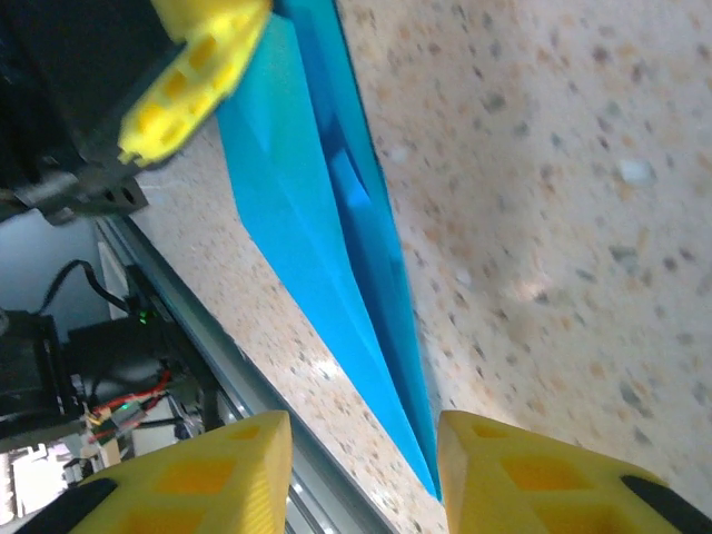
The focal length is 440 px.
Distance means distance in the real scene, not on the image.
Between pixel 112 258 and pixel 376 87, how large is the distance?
0.507 m

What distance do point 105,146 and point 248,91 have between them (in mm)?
53

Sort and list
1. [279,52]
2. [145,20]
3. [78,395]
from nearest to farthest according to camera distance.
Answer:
[145,20] < [279,52] < [78,395]

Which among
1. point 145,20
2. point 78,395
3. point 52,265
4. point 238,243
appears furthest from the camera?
point 52,265

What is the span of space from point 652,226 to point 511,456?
4.4 cm

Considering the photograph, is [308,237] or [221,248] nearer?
[308,237]

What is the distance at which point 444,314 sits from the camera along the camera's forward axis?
109 millimetres

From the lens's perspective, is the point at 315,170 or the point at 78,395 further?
the point at 78,395

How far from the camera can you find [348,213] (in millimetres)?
124

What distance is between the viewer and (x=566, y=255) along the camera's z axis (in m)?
0.082

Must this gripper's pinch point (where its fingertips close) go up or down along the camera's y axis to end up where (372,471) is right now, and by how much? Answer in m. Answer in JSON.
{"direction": "down", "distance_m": 0.035}

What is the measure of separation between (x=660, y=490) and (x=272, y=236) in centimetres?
13.3

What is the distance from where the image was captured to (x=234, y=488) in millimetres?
62

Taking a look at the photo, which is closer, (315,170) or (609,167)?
(609,167)

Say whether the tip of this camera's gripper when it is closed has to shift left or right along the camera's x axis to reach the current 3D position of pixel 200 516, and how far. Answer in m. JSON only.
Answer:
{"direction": "left", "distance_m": 0.022}

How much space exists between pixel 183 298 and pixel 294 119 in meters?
0.226

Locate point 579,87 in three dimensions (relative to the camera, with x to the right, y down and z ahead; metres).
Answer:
(0.038, -0.031, 0.074)

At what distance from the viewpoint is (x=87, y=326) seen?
323 millimetres

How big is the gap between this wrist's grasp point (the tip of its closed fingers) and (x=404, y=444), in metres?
0.038

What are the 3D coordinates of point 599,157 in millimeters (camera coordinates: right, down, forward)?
(41, -19, 74)

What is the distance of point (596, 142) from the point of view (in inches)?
2.89

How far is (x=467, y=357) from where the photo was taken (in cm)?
10.6

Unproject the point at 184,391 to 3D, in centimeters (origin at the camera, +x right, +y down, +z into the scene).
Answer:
(-12.6, 8.7, 31.5)

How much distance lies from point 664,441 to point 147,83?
5.15 inches

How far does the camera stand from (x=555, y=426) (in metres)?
0.091

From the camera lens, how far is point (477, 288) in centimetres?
9.9

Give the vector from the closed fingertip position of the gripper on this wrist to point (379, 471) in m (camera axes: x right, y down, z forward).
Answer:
(0.006, 0.033, 0.054)
